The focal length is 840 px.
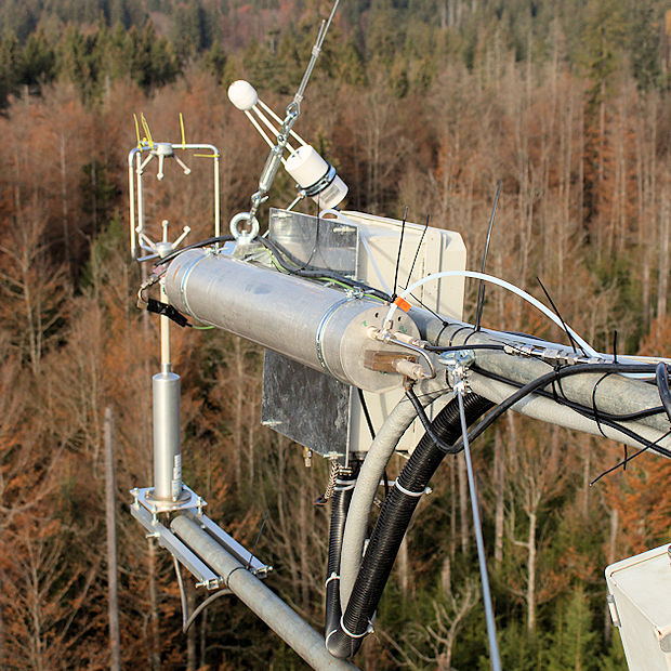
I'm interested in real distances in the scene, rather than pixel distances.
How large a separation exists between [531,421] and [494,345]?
24.3 metres

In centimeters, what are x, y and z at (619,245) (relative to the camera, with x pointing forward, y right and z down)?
(4131, 1396, -444)

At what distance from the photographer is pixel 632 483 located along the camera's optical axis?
2067 cm

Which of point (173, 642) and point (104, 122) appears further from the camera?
point (104, 122)

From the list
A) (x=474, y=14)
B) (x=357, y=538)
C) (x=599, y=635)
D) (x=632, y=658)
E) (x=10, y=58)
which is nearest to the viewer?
(x=632, y=658)

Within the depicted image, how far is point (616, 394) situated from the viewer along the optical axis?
2076 mm

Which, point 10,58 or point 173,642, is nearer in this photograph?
point 173,642

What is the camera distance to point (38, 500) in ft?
70.8

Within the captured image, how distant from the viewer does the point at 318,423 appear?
365cm

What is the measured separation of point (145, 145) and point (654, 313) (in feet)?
113

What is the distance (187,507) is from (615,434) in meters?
2.73

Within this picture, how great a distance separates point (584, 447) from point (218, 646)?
11.3 m

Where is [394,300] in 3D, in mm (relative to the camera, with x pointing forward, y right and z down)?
(2809, 197, -117)

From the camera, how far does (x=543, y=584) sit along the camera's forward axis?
871 inches

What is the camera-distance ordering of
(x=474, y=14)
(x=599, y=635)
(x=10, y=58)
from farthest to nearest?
(x=474, y=14) > (x=10, y=58) > (x=599, y=635)

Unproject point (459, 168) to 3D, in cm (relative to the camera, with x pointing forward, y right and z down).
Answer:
(3919, 577, -779)

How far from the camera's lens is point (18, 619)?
62.6 feet

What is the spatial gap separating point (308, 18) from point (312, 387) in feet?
144

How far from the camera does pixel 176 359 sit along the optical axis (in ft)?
90.7

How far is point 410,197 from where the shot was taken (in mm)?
35656

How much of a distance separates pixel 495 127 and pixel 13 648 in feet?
112

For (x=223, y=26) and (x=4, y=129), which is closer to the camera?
(x=4, y=129)

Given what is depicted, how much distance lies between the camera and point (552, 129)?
44.2m
